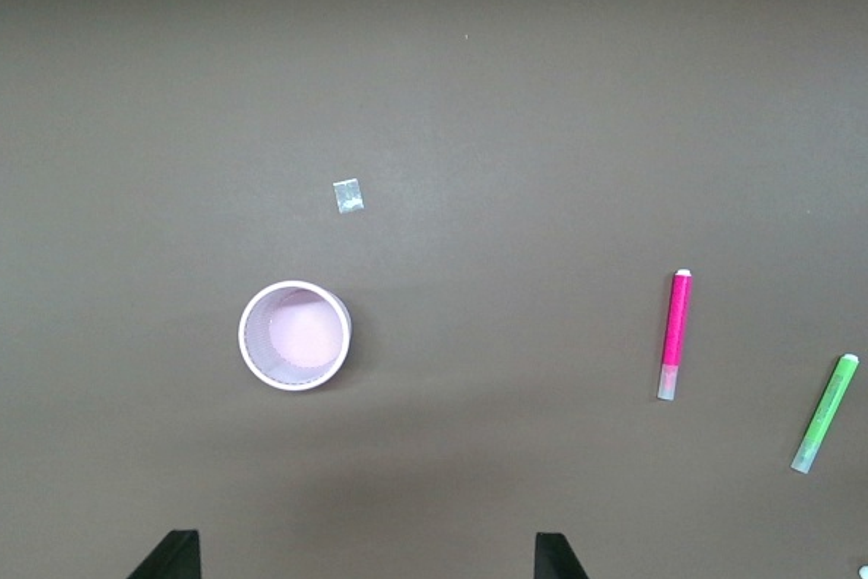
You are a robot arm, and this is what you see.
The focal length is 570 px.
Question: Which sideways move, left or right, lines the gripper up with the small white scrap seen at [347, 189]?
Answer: Left

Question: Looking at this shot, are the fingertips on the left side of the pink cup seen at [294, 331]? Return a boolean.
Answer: False

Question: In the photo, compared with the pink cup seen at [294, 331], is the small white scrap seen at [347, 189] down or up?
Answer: Up

